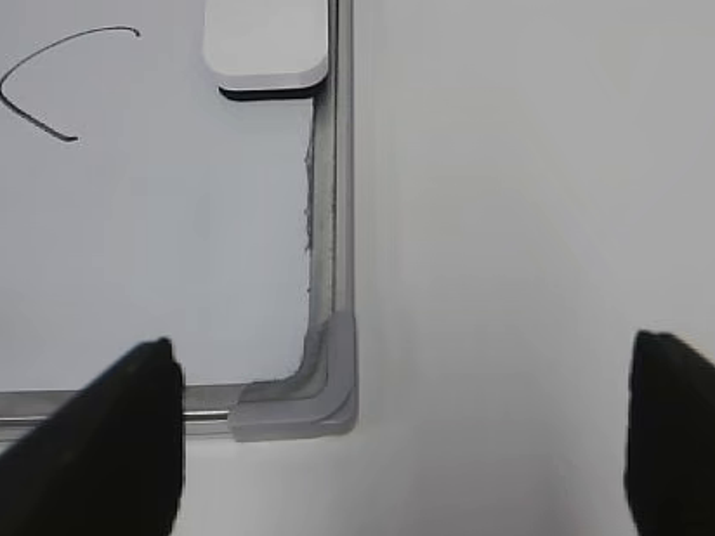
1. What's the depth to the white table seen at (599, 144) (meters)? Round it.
about 0.39 m
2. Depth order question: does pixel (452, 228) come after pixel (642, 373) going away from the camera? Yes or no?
yes
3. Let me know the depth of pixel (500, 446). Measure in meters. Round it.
about 0.31 m
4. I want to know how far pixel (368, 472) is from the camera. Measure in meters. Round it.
about 0.31 m
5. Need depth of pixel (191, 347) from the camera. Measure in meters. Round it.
about 0.33 m
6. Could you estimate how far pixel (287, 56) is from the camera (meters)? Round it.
about 0.40 m
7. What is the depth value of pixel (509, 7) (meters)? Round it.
about 0.44 m
